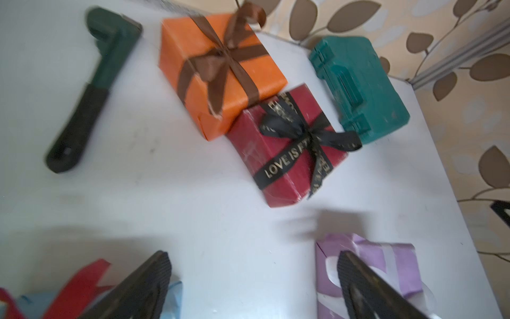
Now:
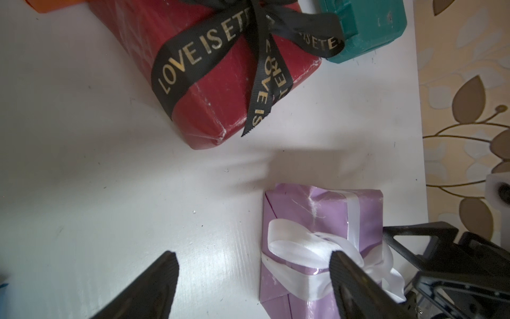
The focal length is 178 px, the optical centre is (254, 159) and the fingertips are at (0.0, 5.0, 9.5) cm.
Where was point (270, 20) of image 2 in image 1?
[319, 139]
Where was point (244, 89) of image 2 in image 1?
[308, 174]
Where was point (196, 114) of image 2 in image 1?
[285, 188]
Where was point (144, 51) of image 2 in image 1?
[260, 158]
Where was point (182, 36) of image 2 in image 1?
[280, 152]
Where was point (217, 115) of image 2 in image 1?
[296, 188]
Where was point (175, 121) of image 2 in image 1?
[267, 191]
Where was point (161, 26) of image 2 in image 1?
[271, 148]
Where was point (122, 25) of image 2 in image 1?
[249, 146]
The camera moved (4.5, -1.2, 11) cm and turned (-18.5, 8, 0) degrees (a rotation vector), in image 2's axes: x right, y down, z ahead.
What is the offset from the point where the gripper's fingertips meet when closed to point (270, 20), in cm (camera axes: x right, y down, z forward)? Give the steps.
Same point in image 1: (319, 139)
Lens distortion: small, but non-square pixels can throw off triangulation
Estimated depth: about 12.7 cm
Right of the camera: about 1.2 cm
Down from the camera: about -9.3 cm
Offset = (right, down, depth) - fingertips = (1.2, -9.3, 12.7) - (0.0, 5.0, 9.5) = (1.2, -14.3, 3.2) cm
Between the fingers? no
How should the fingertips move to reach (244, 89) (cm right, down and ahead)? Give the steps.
Same point in image 1: (308, 174)
Lens distortion: small
With the camera's turn undone = (308, 174) rotated by (18.5, -8, 0) degrees = (283, 116)
Disparity in x = 283 - 244 = 39 px
Pixels from centre = 283 - 254 = 29 px
Depth = (focal length * move right - pixels from centre * move ahead) / disparity = (178 * 4.5 - 29 * 11) / 39 = (801 - 319) / 39 = 482 / 39 = 12.4 cm
Right of the camera: about -0.7 cm
Down from the camera: about -4.6 cm
Offset = (right, down, depth) - fingertips = (-0.7, -4.6, 12.4) - (0.0, 5.0, 9.5) = (-0.7, -9.6, 2.9) cm
Between the fingers? no
